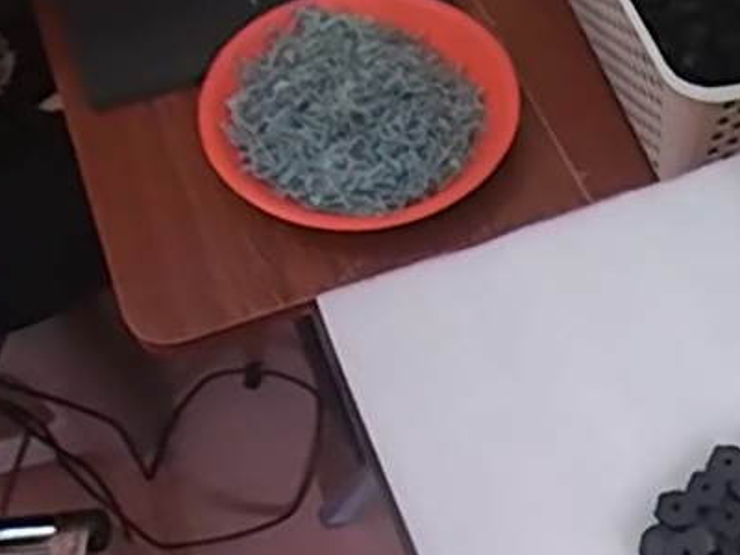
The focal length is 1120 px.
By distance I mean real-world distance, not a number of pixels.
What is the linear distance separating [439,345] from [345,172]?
0.31 meters

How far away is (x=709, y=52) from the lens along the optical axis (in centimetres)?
70.2

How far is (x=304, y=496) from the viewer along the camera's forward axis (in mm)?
1165

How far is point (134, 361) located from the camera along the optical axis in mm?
1137

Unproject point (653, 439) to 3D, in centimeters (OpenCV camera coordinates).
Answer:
(9.6, 5.5, 36.7)

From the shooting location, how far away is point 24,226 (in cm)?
98.0

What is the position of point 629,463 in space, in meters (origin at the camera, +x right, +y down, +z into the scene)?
(0.087, 0.063, 0.365)

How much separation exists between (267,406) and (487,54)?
1.955 feet

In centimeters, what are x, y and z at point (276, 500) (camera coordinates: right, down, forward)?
(-9.1, 22.7, 116.6)

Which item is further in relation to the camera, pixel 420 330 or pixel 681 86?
pixel 681 86

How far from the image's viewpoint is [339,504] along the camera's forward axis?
115.2 cm

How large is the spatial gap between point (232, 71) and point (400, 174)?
0.472ft

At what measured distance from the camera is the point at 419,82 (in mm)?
743

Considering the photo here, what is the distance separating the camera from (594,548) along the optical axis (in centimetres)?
35.5

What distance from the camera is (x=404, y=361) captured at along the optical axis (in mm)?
404

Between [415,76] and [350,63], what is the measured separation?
0.04m

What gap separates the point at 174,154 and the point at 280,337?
529 millimetres

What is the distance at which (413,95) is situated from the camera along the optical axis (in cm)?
73.8

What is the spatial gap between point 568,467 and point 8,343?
727mm
